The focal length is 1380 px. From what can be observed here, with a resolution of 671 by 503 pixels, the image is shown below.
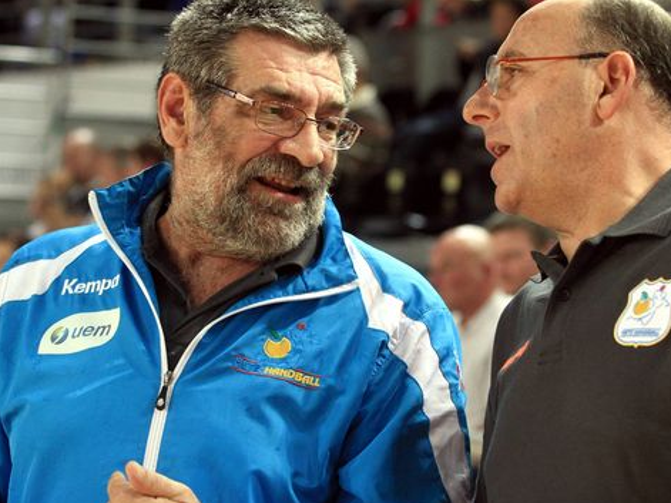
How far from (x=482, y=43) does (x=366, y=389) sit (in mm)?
6367

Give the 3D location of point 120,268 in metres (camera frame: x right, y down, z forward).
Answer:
(-0.45, 0.04, 2.88)

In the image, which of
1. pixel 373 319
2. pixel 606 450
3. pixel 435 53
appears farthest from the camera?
pixel 435 53

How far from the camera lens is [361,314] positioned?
2706mm

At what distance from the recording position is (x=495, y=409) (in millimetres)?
2600

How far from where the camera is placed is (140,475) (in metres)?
2.30

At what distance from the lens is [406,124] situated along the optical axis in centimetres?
871

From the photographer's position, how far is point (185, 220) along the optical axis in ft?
9.68

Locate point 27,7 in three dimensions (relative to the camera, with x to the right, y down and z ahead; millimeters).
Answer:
(-3111, -2462, 13950)

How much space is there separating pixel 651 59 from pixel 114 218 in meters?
1.16

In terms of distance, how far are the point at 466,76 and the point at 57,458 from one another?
246 inches

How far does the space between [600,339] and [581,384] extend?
8cm

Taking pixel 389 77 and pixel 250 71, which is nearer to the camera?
pixel 250 71

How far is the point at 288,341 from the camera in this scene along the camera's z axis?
2680 mm

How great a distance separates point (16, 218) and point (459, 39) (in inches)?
138

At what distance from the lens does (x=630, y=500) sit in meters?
2.18

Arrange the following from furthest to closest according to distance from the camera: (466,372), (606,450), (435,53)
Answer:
(435,53) > (466,372) > (606,450)

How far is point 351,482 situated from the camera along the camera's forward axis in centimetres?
258

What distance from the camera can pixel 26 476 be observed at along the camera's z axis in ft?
8.80

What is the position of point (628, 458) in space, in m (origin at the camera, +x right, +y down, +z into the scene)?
(0.47, 0.33, 2.19)

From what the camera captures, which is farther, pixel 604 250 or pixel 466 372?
pixel 466 372

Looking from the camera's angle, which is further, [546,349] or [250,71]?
[250,71]

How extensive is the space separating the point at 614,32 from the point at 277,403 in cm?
93
